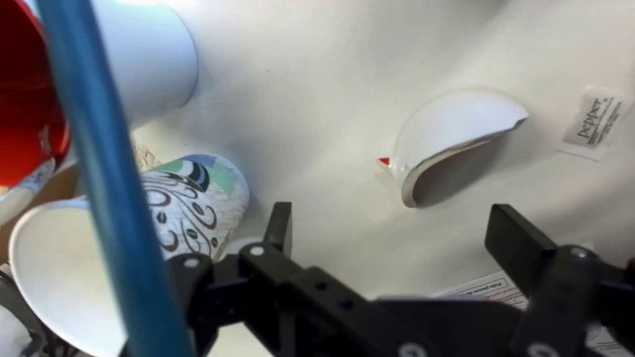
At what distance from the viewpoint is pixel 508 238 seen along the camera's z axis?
142 millimetres

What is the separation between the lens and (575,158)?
0.22 meters

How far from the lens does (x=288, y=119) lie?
0.24 metres

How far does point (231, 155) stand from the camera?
0.844 ft

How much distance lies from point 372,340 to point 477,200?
0.19 metres

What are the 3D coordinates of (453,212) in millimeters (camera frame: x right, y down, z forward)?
(90, 22, 245)

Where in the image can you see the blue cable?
[113, 173]

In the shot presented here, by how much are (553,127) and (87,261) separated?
275mm

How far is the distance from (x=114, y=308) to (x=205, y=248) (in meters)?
0.07

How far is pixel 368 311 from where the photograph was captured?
0.08 meters

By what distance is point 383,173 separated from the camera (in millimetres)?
244

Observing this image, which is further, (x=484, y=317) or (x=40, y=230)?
(x=40, y=230)

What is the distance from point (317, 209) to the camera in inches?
10.32

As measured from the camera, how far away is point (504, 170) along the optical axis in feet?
0.75

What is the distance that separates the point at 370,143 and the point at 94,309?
7.26 inches

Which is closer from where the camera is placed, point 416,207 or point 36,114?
point 36,114

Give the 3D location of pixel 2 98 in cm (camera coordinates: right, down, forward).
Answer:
(-15.2, -3.9, 17.5)

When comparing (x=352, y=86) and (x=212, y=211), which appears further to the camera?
(x=352, y=86)
